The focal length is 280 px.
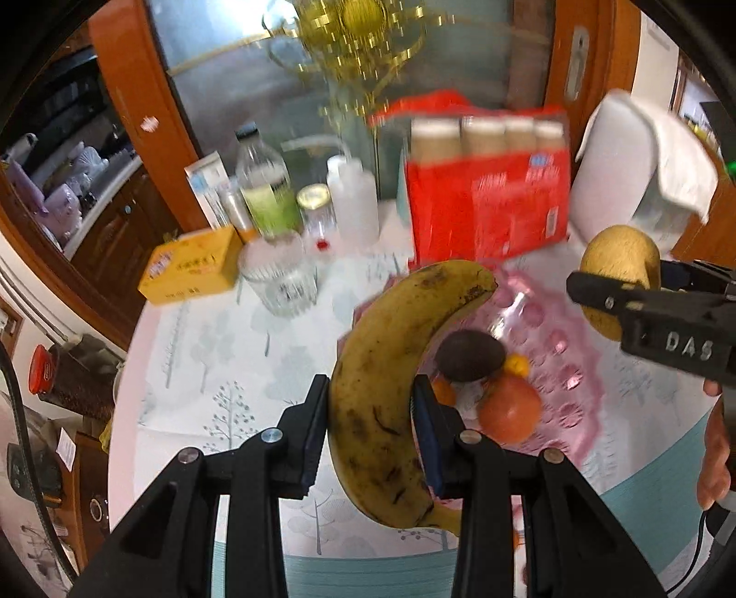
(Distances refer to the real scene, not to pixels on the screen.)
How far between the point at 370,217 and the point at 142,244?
4.393 feet

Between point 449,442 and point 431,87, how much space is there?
0.46 meters

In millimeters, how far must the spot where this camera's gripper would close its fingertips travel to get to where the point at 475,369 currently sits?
173

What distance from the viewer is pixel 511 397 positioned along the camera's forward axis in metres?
0.22

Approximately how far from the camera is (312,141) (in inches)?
11.26

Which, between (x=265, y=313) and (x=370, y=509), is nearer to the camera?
(x=370, y=509)

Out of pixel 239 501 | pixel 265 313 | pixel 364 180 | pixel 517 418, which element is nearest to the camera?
pixel 239 501

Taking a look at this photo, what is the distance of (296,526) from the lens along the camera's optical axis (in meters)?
0.23

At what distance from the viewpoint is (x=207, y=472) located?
6.4cm

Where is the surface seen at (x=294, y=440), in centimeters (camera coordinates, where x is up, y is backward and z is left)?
(-3.9, -7.8, 2.2)

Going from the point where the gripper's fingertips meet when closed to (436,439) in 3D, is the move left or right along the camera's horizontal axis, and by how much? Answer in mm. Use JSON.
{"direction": "right", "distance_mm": 22}

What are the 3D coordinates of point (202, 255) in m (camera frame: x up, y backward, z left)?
(0.087, -0.379, 0.254)

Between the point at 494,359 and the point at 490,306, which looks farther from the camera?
the point at 490,306

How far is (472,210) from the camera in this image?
0.29m

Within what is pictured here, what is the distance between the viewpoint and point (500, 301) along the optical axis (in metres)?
0.30

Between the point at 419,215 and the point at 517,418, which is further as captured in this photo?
the point at 419,215

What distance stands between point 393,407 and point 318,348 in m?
0.24

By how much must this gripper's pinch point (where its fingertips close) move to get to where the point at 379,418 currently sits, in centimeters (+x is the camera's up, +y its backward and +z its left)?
(-0.4, 3.3, -0.5)

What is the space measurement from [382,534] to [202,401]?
265 millimetres

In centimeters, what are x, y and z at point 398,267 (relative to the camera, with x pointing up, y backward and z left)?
(6.1, -39.0, -4.5)

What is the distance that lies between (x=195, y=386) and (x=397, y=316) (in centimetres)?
32.9

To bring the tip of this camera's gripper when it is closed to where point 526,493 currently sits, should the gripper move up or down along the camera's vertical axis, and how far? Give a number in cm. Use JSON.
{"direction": "down", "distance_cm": 1.9}

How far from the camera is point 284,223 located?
0.39 meters

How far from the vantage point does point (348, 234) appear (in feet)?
1.31

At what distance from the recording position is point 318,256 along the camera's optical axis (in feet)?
1.36

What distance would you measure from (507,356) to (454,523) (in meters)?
0.22

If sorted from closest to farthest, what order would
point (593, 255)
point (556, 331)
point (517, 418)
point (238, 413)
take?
point (593, 255) < point (517, 418) < point (556, 331) < point (238, 413)
